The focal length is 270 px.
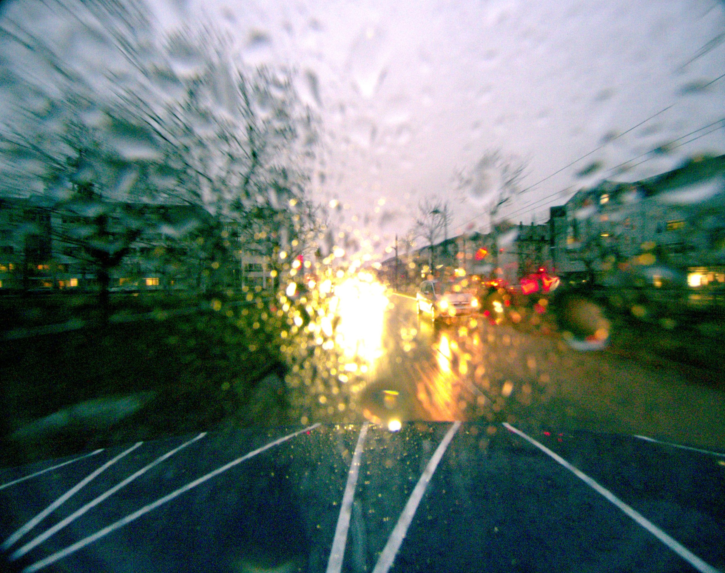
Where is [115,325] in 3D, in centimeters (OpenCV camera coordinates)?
(-970, 153, 1085)

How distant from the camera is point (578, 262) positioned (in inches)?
1937

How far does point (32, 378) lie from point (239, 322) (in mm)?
6164

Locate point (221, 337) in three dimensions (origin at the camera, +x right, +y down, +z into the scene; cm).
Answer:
(-397, 143, 776)

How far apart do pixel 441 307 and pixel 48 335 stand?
43.3ft

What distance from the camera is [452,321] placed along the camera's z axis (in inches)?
417

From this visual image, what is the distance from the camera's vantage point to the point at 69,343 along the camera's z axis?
7.39 metres

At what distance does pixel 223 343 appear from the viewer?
7.14 m

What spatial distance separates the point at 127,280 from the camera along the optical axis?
2582 inches

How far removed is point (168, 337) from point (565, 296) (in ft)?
82.9

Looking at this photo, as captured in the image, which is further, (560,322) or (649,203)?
(649,203)

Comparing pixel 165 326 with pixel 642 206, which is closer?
pixel 165 326

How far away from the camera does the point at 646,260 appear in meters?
29.7

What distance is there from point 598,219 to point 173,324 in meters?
61.8

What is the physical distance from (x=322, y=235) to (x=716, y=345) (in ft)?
60.7

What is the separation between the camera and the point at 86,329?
9.78m

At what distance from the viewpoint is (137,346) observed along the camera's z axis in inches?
268

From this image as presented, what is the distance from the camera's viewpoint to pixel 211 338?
24.8 feet

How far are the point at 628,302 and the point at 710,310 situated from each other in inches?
163

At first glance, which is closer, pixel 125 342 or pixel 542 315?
pixel 125 342

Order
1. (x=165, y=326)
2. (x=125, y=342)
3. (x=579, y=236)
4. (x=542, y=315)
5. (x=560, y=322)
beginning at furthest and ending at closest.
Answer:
(x=579, y=236)
(x=542, y=315)
(x=165, y=326)
(x=560, y=322)
(x=125, y=342)

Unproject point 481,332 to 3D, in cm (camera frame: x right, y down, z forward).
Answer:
(384, 146, 867)

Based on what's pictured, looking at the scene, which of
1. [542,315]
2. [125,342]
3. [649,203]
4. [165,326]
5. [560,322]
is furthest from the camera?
[649,203]
